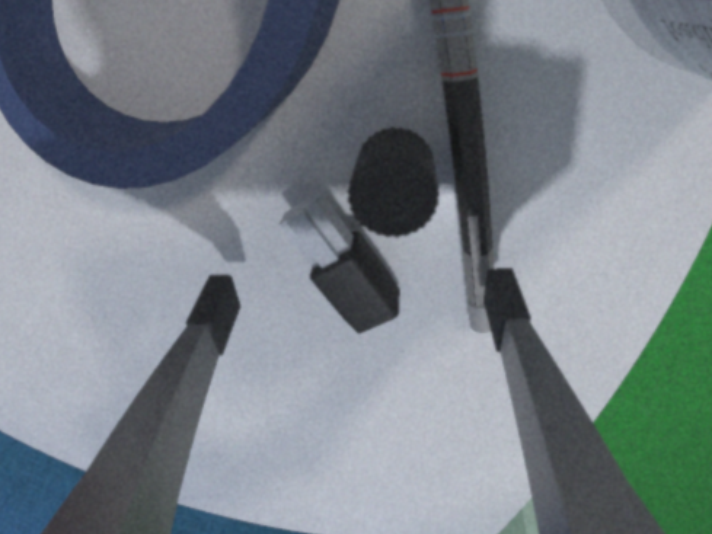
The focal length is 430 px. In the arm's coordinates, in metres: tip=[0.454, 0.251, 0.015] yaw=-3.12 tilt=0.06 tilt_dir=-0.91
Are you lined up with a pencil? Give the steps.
Pencil: pixel (460, 108)
Spot straight below the gripper: (362, 259)
Error right in the picture ≈ 0.025 m
Error up in the picture ≈ 0.043 m
Picture right, in the arm's axes = (cos(yaw), sin(yaw)) = (cos(-3.12), sin(-3.12)) = (-1.000, -0.022)
Picture up, in the arm's axes = (-sin(yaw), cos(yaw)) = (0.022, -1.000)
Move = error right · picture right + error up · picture up = 0.025 · (-1.000, -0.022) + 0.043 · (0.022, -1.000) = (-0.024, -0.044) m
New position = tip + move = (0.454, 0.251) + (-0.024, -0.044) = (0.430, 0.207) m
Distance to move = √((-0.024)² + (-0.044)²) = 0.050 m
Lined up (within 0.02 m)? 0.050 ≥ 0.02, so no
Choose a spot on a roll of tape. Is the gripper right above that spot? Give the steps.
Roll of tape: pixel (82, 117)
Spot straight below the gripper: (362, 259)
Error right in the picture ≈ -0.069 m
Error up in the picture ≈ 0.050 m
Picture right, in the arm's axes = (cos(yaw), sin(yaw)) = (cos(-3.12), sin(-3.12)) = (-1.000, -0.022)
Picture up, in the arm's axes = (-sin(yaw), cos(yaw)) = (0.022, -1.000)
Move = error right · picture right + error up · picture up = -0.069 · (-1.000, -0.022) + 0.050 · (0.022, -1.000) = (0.070, -0.048) m
New position = tip + move = (0.454, 0.251) + (0.070, -0.048) = (0.524, 0.203) m
Distance to move = √(0.070² + (-0.048)²) = 0.085 m
Lined up (within 0.02 m)? 0.085 ≥ 0.02, so no
